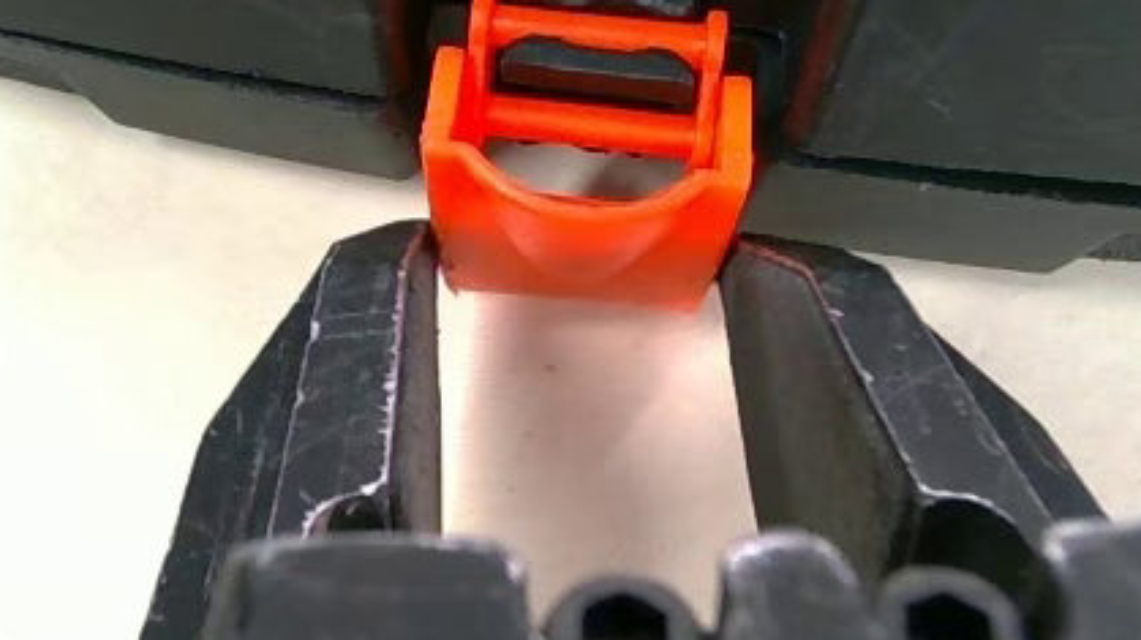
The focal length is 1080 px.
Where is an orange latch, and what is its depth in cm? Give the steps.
Location: (507, 235)
Edges: (423, 134), (753, 165)
Apparent size = √((753 − 423)² + (165 − 134)²) = 331 px
Physical size ≈ 2.7 cm
Depth = focal length × physical size ÷ apparent size = 1080 × 2.7 ÷ 331 = 8.8 cm
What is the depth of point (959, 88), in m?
0.083
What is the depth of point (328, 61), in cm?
9.6
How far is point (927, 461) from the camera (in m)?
0.066
